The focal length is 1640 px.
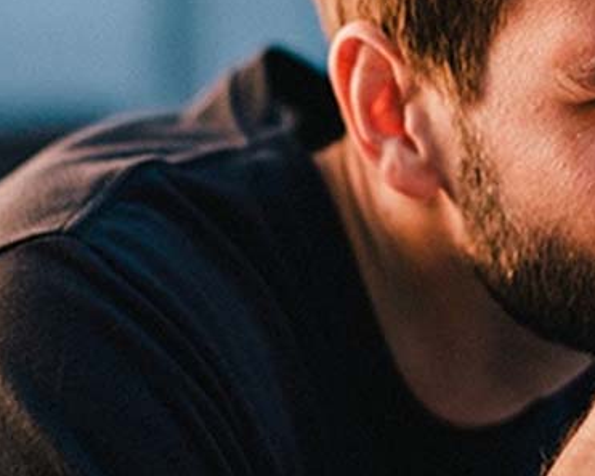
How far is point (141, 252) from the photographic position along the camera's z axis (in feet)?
3.33

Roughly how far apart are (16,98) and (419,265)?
5.47 ft

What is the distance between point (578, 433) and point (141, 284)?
1.08 ft

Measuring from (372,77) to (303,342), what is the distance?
184 millimetres

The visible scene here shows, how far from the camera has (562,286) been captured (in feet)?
3.31

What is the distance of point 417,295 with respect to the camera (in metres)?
1.17

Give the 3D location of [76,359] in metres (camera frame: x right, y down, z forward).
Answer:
(-0.12, 0.07, 0.93)

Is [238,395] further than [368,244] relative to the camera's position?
No

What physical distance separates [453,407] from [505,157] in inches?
8.8

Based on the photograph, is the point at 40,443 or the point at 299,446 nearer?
the point at 40,443

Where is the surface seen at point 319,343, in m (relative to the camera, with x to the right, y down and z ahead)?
(0.02, 0.07, 1.11)

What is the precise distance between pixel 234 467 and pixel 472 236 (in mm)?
222

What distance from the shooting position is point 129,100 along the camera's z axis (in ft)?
8.67

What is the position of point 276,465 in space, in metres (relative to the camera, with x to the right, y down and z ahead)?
(-0.01, 0.14, 1.02)

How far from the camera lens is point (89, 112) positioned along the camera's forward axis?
8.78 feet

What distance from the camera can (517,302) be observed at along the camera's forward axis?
1051 mm

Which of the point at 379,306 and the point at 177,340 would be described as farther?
the point at 379,306

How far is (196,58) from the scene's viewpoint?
8.55ft

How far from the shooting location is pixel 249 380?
102 centimetres

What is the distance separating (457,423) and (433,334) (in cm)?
7

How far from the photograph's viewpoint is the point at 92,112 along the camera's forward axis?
2.67m
